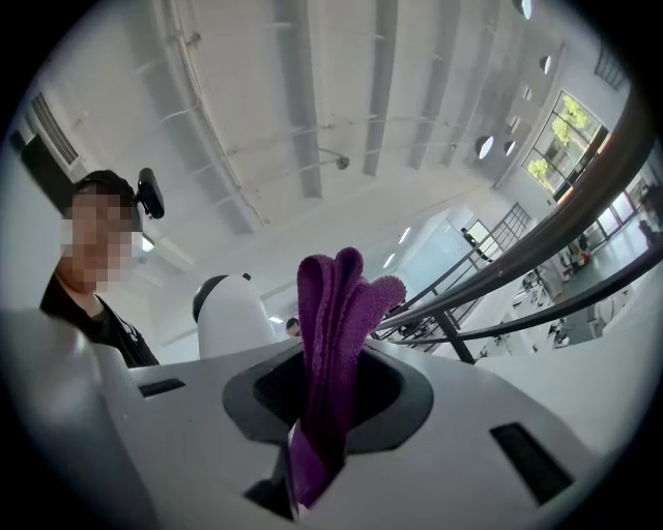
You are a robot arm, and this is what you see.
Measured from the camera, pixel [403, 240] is 5.936 meters away.
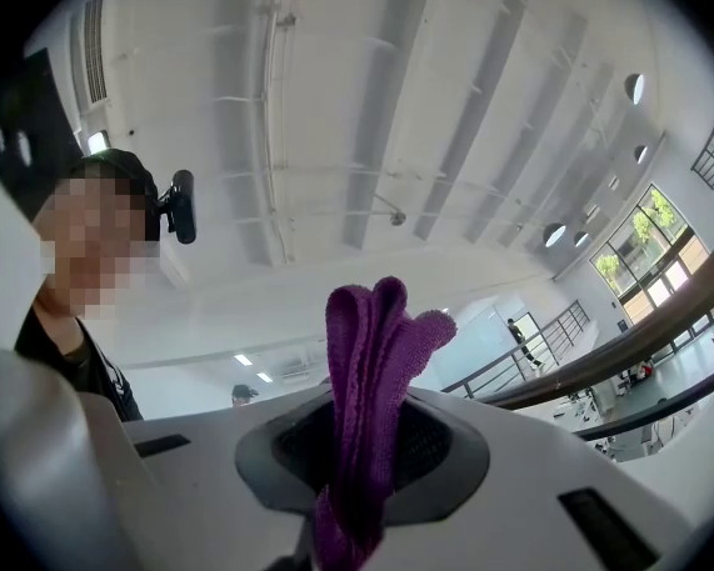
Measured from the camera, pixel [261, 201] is 2.046 meters away.
